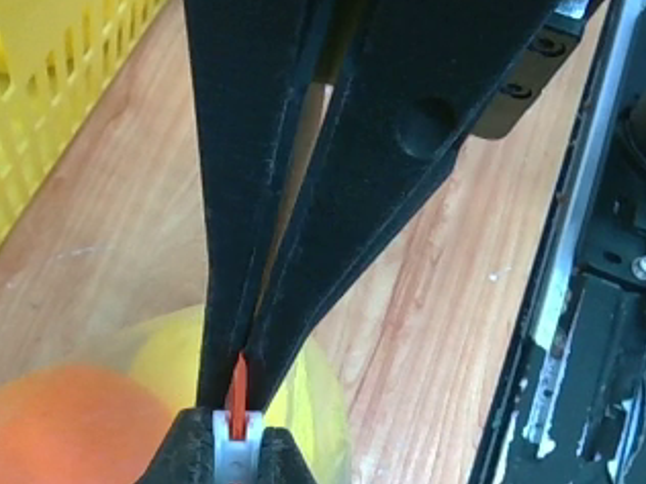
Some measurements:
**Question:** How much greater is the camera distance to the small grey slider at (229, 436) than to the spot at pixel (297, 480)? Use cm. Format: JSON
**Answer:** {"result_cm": 2.3}

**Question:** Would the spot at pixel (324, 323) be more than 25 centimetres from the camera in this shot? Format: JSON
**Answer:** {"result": true}

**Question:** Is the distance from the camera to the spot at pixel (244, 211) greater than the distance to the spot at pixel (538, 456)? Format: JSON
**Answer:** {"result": false}

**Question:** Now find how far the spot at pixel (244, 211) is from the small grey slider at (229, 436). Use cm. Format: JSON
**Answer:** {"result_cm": 3.7}

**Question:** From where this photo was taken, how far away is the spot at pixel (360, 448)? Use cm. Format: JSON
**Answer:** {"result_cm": 40.2}

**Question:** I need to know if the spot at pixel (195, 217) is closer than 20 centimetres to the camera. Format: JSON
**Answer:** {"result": false}

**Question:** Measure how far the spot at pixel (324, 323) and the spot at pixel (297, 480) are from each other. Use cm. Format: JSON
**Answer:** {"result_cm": 32.1}

